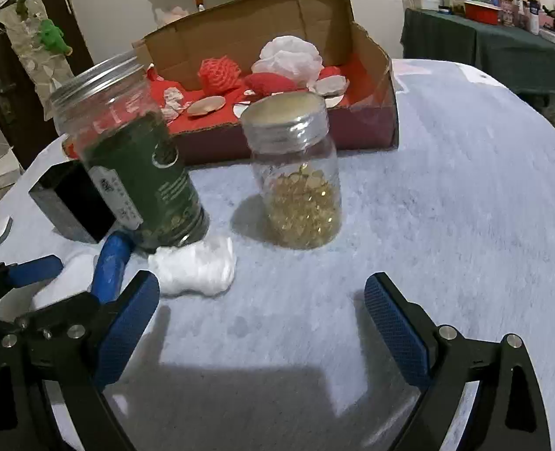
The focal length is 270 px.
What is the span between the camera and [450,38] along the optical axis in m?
0.592

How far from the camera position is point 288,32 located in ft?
1.107

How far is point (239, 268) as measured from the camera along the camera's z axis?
153mm

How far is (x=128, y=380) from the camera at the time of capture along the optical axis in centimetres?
11.2

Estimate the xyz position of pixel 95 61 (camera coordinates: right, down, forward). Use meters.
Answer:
(-1.169, -1.040, 1.208)

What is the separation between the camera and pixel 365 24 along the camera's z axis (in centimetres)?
99.1

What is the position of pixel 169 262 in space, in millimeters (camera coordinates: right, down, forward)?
(-58, 21, 139)

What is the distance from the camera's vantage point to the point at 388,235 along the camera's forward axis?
0.146m

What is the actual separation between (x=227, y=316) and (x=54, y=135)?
1545 millimetres

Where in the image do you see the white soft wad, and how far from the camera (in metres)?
(194, 266), 0.136 metres

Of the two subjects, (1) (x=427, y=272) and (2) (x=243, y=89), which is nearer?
(1) (x=427, y=272)

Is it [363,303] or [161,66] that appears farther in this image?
[161,66]

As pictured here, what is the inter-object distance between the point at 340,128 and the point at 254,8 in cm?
29.6

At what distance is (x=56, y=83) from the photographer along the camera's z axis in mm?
893

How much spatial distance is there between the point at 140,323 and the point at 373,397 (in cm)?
9.9

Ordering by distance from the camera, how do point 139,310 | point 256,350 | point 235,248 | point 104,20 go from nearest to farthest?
point 139,310 < point 256,350 < point 235,248 < point 104,20

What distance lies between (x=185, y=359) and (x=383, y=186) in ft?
0.523

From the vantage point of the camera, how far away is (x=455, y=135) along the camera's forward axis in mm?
193
